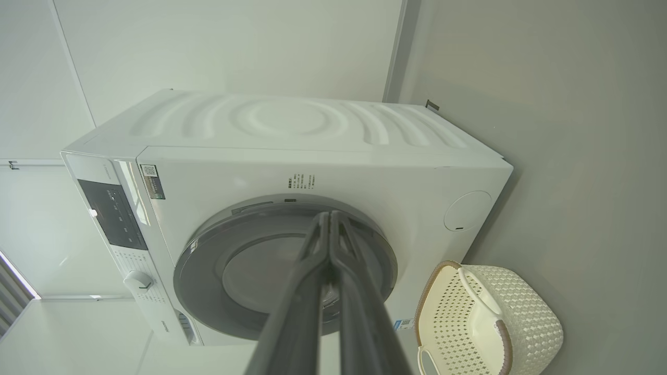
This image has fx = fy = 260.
Prompt: How far does pixel (612,259) lie from the point of view of this shot? Measure in meters. No need to be exact. Reply in plain English.
Response: I'd say 0.30 metres.

Prompt: How far does pixel (518,360) lie from the point of view of this shot? Measure in meters. No need to be exact. Reply in plain English.
Response: I'd say 0.33 metres.

Prompt: How far does pixel (143,168) lie from the point of view of this shot? Measure in meters. No need to be exact. Reply in plain English.
Response: I'd say 0.33 metres.

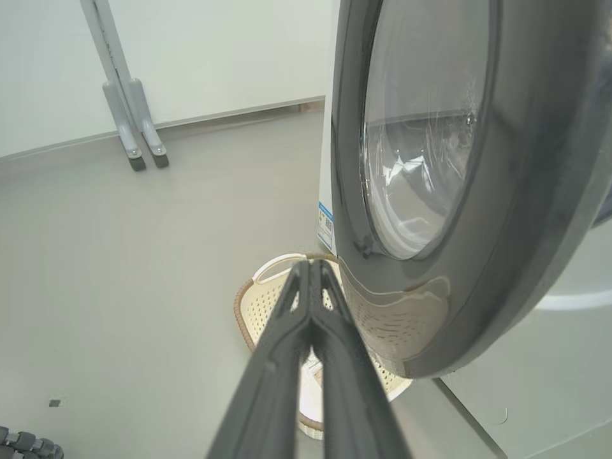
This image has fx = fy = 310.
Prompt: How far does pixel (174,101) lie from the point of view of this shot? Measure in meters. No need to be exact. Reply in plain English.
Response: I'd say 1.18 metres.

Prompt: How far does pixel (55,405) lie from the point of view of this shot? Measure in meters. No need to be exact. Reply in plain English.
Response: I'd say 0.53 metres.

Prompt: How far does pixel (151,394) lie from the point of view of this shot? Measure in meters. No need to be exact. Reply in plain English.
Response: I'd say 0.55 metres.

